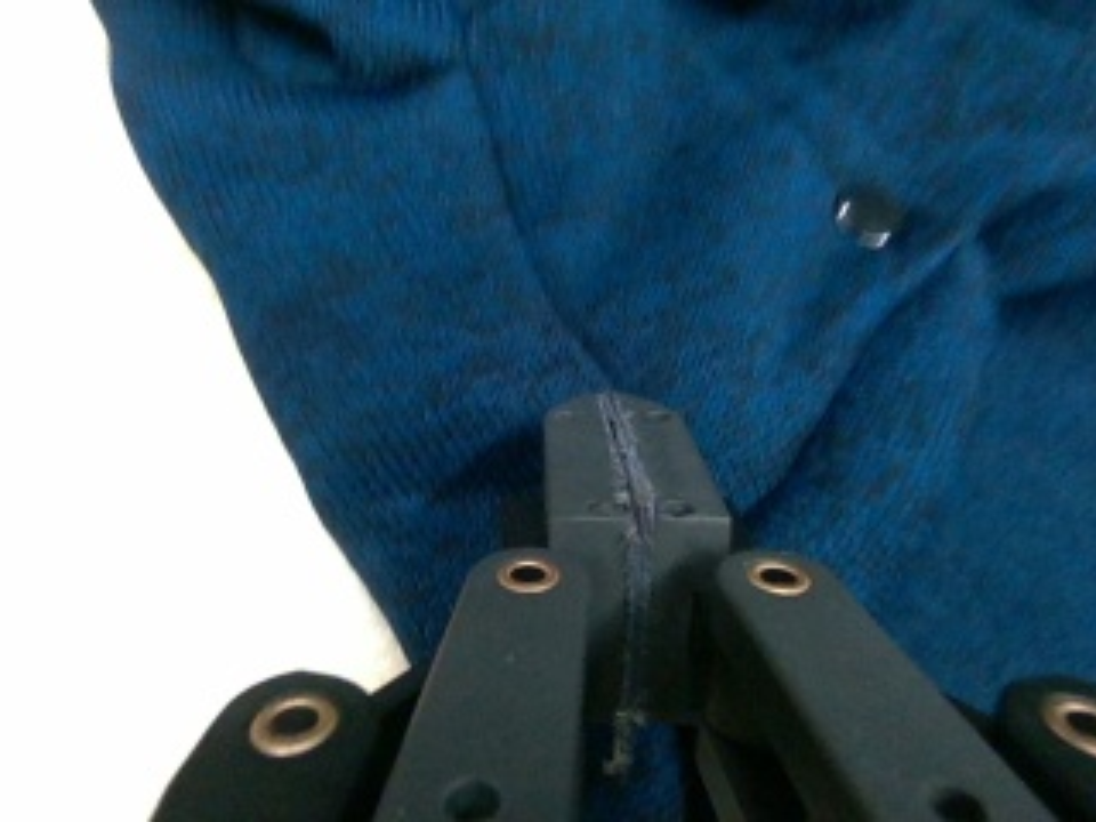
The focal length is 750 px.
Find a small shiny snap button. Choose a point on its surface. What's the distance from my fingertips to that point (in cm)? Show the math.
Where the fingertips would meet: pixel (604, 460), depth ≈ 11.4 cm
Small shiny snap button: pixel (868, 214), depth ≈ 12.9 cm
Forward = object depth − fingertip depth = 12.9 − 11.4 = 1.5 cm
Right of the fingertips ≈ 4.7 cm
Down from the fingertips ≈ -4.2 cm
Total distance = √(forward² + right² + down²) = √(1.5² + 4.7² + (-4.2)²) = 6.5 cm
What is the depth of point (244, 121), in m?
0.119
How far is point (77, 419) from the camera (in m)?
0.117
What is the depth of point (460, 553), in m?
0.092
